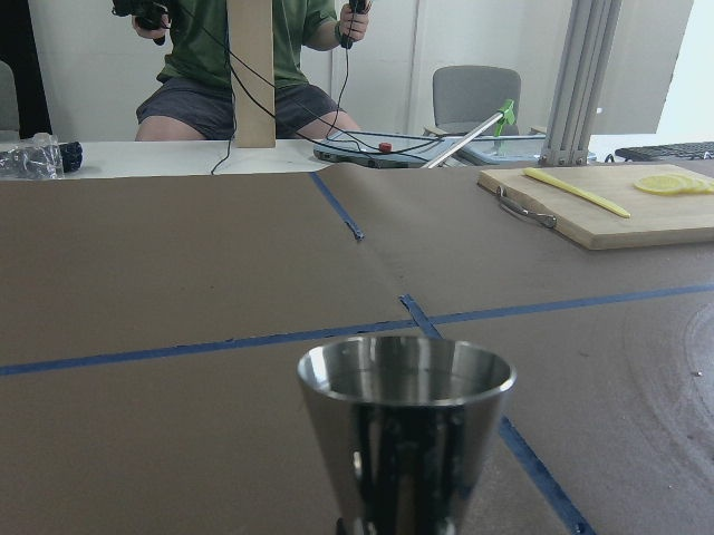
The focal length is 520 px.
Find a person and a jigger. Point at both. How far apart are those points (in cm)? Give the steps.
Person: at (199, 56), depth ~ 147.5 cm
Jigger: at (404, 429), depth ~ 14.7 cm
Offset in the image plane ~ 80.3 cm
Depth offset = 147.5 - 14.7 = 132.8 cm
Distance = sqrt(offset in the image plane**2 + depth offset**2) = sqrt(80.3**2 + 132.8**2) = 155.2 cm
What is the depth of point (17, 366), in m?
0.31
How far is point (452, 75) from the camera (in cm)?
230.4
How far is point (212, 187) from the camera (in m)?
0.63
